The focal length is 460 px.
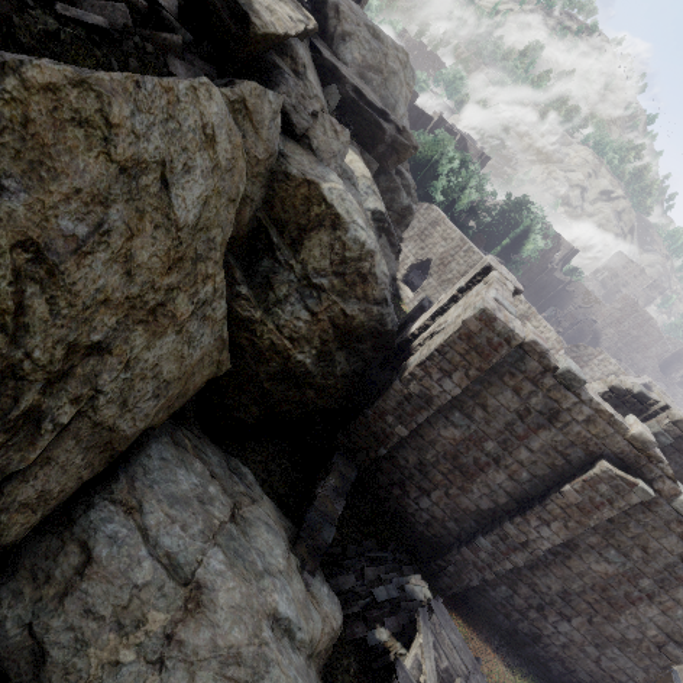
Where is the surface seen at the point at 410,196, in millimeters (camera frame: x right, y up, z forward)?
(3216, 6967, 22886)

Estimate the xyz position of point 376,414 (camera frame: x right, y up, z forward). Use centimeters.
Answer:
(98, -213, 1346)

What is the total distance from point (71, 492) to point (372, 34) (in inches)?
807

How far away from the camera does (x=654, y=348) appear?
262 ft

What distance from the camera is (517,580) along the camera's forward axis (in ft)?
47.5

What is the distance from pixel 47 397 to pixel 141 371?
1.72 meters

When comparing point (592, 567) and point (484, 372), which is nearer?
point (484, 372)

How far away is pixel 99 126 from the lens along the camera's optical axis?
5.77 meters

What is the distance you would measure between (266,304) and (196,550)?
5.56m

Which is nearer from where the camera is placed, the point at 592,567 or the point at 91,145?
the point at 91,145

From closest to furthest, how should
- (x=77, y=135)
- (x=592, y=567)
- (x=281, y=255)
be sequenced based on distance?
(x=77, y=135) < (x=281, y=255) < (x=592, y=567)

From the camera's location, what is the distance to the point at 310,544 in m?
10.6

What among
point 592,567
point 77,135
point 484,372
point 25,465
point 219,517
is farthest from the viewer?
point 592,567

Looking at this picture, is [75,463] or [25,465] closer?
[25,465]

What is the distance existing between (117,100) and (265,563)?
8.38 meters

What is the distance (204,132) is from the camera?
755cm

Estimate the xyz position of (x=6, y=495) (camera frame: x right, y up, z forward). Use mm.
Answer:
(-4735, -2178, 6099)

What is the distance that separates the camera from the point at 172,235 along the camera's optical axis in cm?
754

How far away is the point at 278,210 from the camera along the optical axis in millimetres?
11016

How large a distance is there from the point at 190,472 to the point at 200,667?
3.52 meters

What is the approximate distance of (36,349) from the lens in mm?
5776

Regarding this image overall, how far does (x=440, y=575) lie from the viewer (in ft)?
48.1

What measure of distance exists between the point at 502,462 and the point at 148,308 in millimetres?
10323
